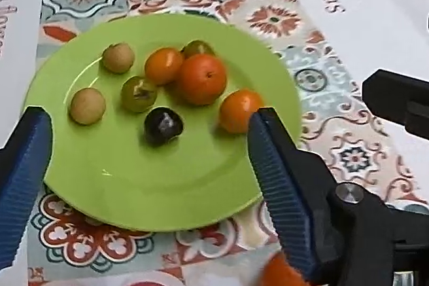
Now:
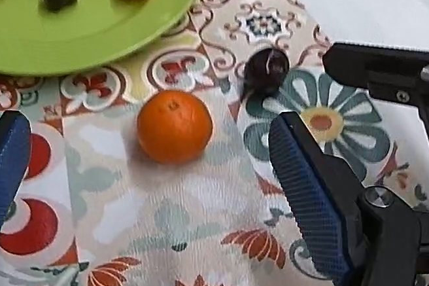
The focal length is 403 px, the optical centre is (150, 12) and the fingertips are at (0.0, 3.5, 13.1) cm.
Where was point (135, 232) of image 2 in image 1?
out of view
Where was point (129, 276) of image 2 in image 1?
out of view
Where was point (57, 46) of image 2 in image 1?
[168, 194]
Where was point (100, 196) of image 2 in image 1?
out of view
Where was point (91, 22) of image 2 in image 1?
[198, 164]
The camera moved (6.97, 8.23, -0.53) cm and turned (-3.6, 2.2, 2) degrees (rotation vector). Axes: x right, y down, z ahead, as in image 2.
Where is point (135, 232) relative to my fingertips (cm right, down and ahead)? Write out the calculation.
In image 1: out of view, so can't triangulate
Depth by eye ≈ 17.7 cm
Right of the camera ≈ -0.7 cm
Down from the camera ≈ 10.8 cm
From the fingertips = (right, down, depth) - fingertips = (-0.7, 10.8, 17.7) - (0.0, 3.5, 13.1) = (-0.7, 7.3, 4.6) cm
If I closed now, would that point be between the fingertips? no
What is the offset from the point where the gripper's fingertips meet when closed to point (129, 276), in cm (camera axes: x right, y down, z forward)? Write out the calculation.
In image 1: out of view, so can't triangulate
Depth by eye ≈ 15.9 cm
Right of the camera ≈ -0.9 cm
Down from the camera ≈ 12.4 cm
From the fingertips = (right, down, depth) - fingertips = (-0.9, 12.4, 15.9) - (0.0, 3.5, 13.1) = (-0.9, 8.9, 2.8) cm
If I closed now, would that point be between the fingertips? no
